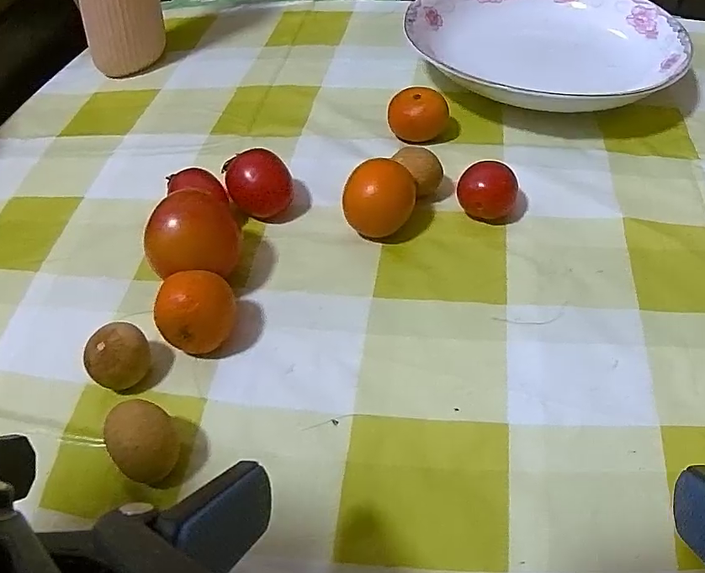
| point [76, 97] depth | 41.1cm |
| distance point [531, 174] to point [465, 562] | 20.3cm |
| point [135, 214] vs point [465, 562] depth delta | 13.0cm |
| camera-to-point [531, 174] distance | 31.2cm |
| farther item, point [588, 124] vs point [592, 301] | point [588, 124] |
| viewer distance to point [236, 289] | 27.4cm |
